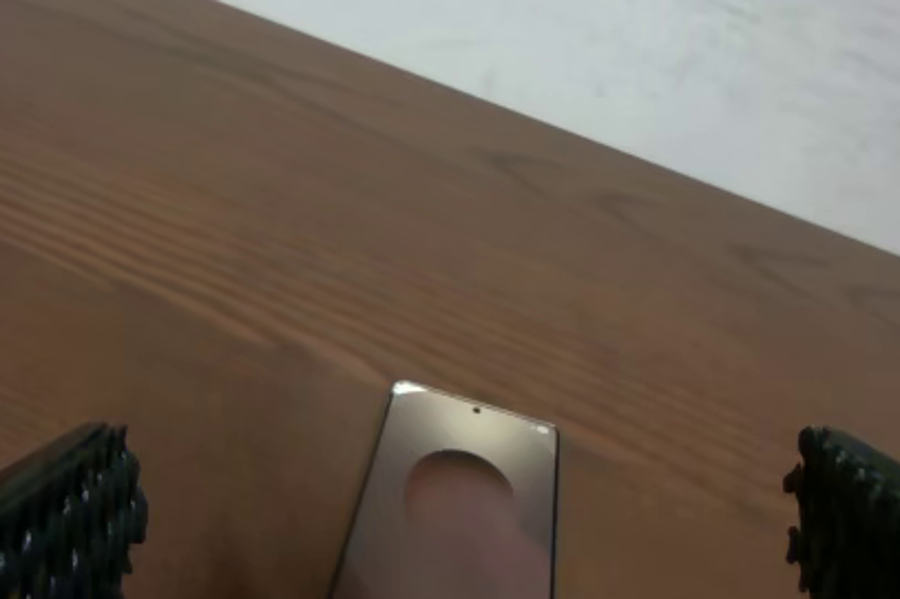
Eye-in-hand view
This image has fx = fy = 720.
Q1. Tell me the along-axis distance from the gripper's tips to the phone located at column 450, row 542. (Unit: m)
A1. 0.114 meters

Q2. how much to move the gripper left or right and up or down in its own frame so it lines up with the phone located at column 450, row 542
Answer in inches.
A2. 0.5 inches left / 6.1 inches down

